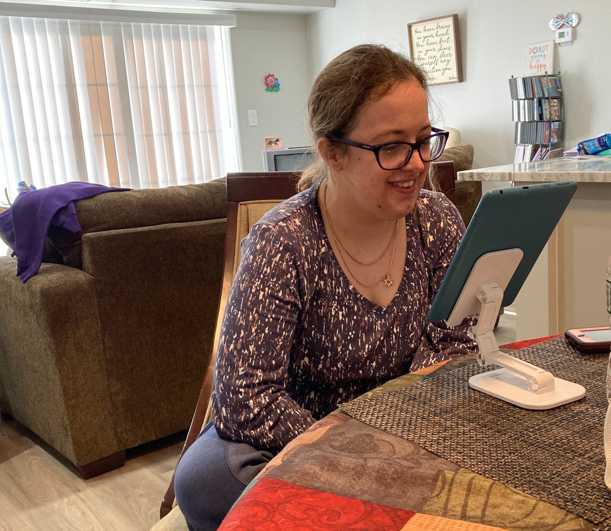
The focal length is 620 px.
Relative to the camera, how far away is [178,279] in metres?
2.32

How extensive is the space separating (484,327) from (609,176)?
3.45 feet

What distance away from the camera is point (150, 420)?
7.63 ft

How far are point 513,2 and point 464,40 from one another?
0.46 metres

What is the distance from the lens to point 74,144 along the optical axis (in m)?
4.83

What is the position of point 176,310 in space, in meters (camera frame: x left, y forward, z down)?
(0.48, 2.34, 0.17)

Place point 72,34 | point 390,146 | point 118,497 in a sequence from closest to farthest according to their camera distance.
point 390,146 < point 118,497 < point 72,34

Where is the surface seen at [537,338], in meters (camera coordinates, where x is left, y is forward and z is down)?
(-0.38, 1.02, 0.12)

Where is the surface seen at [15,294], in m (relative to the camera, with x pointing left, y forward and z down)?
(1.02, 2.20, 0.10)

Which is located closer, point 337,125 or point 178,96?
point 337,125

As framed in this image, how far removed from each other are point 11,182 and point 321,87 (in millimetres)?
4067

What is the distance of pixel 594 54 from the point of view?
3852 mm

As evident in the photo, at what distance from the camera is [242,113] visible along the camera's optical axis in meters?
5.57

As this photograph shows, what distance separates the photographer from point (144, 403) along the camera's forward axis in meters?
2.30

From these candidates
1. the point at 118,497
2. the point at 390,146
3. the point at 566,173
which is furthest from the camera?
the point at 118,497

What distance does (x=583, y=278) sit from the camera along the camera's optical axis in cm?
192

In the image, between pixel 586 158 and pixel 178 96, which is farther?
pixel 178 96

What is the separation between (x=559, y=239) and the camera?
195cm

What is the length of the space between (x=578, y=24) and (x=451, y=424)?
12.9 ft

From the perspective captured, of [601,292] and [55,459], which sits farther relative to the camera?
[55,459]

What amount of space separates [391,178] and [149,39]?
4622 millimetres

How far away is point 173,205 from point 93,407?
0.77 meters

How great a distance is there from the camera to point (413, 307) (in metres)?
1.19
